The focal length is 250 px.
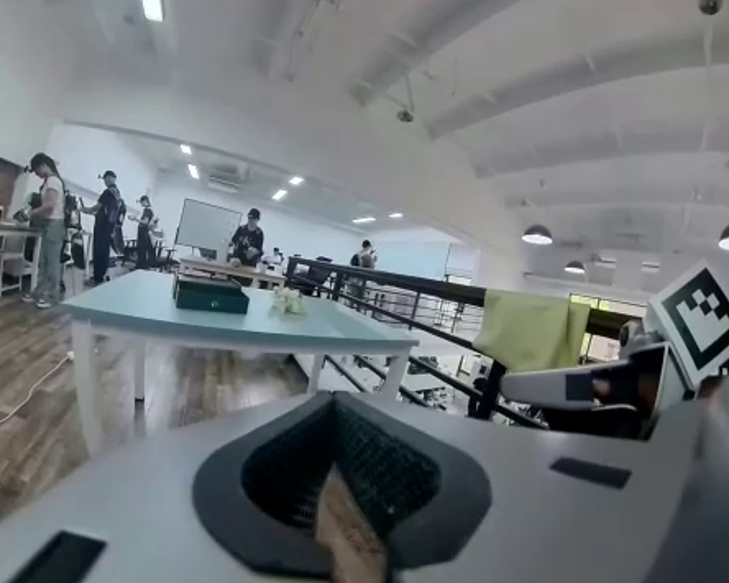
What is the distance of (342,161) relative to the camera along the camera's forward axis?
3274 millimetres

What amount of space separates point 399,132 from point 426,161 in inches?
28.38

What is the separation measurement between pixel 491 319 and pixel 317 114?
3.488 m

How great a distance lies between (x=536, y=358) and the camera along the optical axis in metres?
0.765

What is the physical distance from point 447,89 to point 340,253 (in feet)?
14.217

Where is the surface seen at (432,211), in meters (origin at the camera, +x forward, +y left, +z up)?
(4.323, -1.252, 1.435)

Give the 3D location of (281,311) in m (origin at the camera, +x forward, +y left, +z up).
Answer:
(0.950, 0.328, -0.082)

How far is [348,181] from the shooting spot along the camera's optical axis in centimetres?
337.4

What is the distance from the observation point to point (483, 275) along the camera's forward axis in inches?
223.86

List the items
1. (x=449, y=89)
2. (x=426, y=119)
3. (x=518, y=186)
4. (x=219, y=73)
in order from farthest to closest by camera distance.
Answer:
1. (x=518, y=186)
2. (x=426, y=119)
3. (x=449, y=89)
4. (x=219, y=73)

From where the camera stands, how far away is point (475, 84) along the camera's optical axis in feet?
8.399

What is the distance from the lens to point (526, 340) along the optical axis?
2.640ft

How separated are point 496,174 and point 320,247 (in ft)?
14.063

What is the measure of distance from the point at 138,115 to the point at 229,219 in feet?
8.402

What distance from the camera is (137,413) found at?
3.030 feet

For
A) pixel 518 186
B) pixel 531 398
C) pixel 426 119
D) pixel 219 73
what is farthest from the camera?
pixel 518 186

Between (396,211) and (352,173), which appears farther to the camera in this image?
(396,211)

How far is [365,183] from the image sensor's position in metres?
3.524

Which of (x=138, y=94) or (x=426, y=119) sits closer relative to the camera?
(x=138, y=94)

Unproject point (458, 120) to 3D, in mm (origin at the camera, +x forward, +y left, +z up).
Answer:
(3326, -1556, 2629)

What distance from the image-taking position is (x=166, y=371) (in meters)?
1.391

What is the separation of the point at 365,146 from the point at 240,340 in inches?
144.66

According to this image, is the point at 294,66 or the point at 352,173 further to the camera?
the point at 352,173
